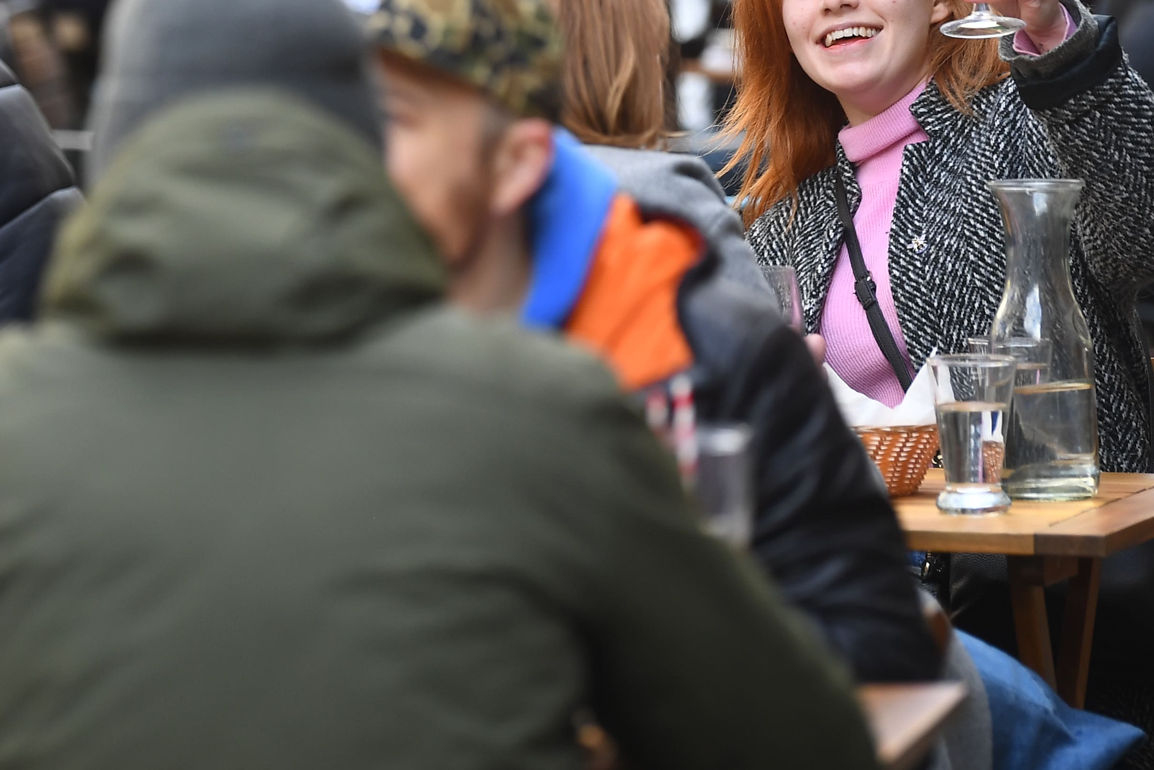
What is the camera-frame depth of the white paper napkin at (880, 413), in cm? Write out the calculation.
Opposite edges: (828, 383), (936, 384)
Physical size across the view ≈ 14.0 cm
Size in pixels = √((936 - 828)² + (384 - 383)²) = 108 px
Focal length ≈ 6740 px
Depth = focal length × physical size / size in pixels = 6740 × 14.0 / 108 = 873.7 cm
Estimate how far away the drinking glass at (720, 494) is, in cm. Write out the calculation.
Opposite edges: (735, 423), (734, 549)
Physical size across the view ≈ 11.7 cm
Size in pixels = √((735 - 734)² + (549 - 423)²) = 126 px
Depth = focal length × physical size / size in pixels = 6740 × 11.7 / 126 = 625.9 cm
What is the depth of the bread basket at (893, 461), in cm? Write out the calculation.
Opposite edges: (854, 432), (938, 432)
Physical size across the view ≈ 10.9 cm
Size in pixels = 938 - 854 = 84 px
Depth = focal length × physical size / size in pixels = 6740 × 10.9 / 84 = 874.6 cm
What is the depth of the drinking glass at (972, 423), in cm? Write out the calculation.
Opposite edges: (972, 352), (972, 512)
Physical size across the view ≈ 20.3 cm
Size in pixels = 512 - 352 = 160 px
Depth = focal length × physical size / size in pixels = 6740 × 20.3 / 160 = 855.1 cm
